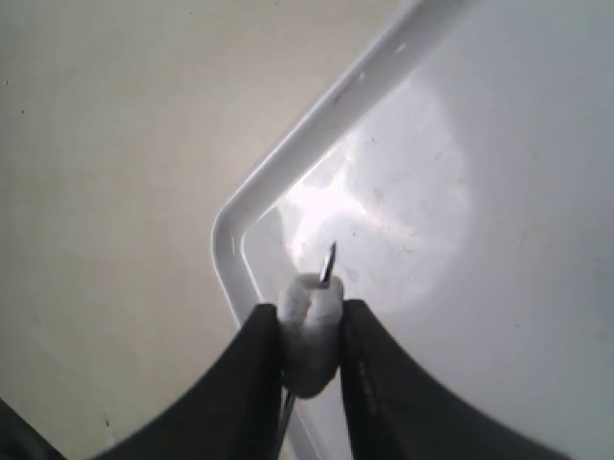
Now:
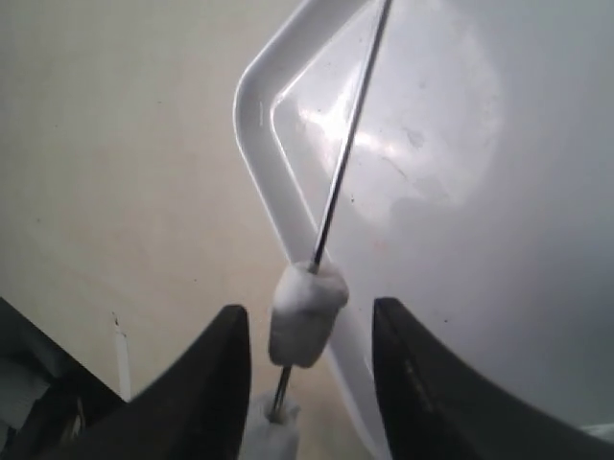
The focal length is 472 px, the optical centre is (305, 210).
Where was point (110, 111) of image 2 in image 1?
[106, 229]
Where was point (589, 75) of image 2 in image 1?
[465, 239]
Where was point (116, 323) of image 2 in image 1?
[107, 424]
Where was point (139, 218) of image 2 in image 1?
[130, 325]
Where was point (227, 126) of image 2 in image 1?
[206, 251]
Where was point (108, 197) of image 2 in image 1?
[102, 305]
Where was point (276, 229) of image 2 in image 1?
hidden
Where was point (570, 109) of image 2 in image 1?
[455, 262]
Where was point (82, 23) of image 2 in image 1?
[83, 153]
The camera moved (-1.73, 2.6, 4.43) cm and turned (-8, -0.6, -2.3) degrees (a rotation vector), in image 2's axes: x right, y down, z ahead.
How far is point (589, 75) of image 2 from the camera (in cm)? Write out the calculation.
Match in image 1: (465, 239)
Lens distortion: small
Without the rotation = (465, 239) rotated by (8, 0.6, 2.3) degrees = (471, 180)
Parallax in x = 471 - 589 = -118 px
Pixels from centre = 471 - 305 = 166 px
Depth = (focal length * move right - pixels from centre * move ahead) / parallax = (472 * (-1.73) - 166 * 4.43) / (-118) = (-816.56 - 735.38) / (-118) = -1551.94 / (-118) = 13.2 cm
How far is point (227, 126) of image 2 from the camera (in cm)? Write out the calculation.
Match in image 1: (206, 251)
Lens distortion: small
Without the rotation = (206, 251) rotated by (8, 0.6, 2.3) degrees = (211, 181)
Parallax in y = 181 - 126 = 55 px
Pixels from centre = 181 - 210 = -29 px
Depth = (focal length * move down - pixels from centre * move ahead) / parallax = (472 * 2.6 - (-29) * 4.43) / 55 = (1227.2 - (-128.47)) / 55 = 1355.67 / 55 = 24.6 cm
